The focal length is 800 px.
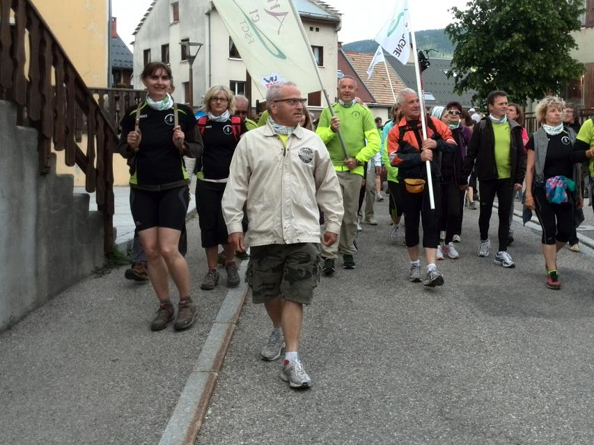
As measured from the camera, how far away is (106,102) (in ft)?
59.2

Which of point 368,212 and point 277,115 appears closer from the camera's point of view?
point 277,115

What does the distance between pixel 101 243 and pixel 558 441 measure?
520 centimetres

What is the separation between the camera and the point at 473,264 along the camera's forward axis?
8.86 meters

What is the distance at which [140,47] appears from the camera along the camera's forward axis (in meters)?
52.7

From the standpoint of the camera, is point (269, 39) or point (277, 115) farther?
point (269, 39)

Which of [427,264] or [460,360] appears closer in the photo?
[460,360]

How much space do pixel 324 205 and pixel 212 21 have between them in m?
39.9

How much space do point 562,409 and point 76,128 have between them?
519 centimetres

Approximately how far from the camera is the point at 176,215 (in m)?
6.04

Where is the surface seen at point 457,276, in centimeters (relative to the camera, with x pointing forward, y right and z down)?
(816, 164, 56)

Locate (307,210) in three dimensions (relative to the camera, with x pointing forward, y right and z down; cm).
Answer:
(490, 6, -7)

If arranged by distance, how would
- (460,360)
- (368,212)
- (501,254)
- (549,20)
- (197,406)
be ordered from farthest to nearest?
(549,20) > (368,212) > (501,254) > (460,360) > (197,406)

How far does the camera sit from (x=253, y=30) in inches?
299

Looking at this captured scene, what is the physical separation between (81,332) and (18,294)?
23.4 inches

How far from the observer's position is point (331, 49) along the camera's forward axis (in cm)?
4749

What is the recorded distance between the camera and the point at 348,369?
17.0 feet

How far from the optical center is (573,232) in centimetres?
799

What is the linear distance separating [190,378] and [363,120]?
4.29m

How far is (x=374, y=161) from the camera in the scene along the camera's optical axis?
14378 mm

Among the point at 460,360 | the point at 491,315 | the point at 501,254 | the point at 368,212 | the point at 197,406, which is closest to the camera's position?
the point at 197,406

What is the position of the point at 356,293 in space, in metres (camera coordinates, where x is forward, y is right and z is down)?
(7.39, 0.55, 0.65)

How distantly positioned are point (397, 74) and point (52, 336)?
55.1m
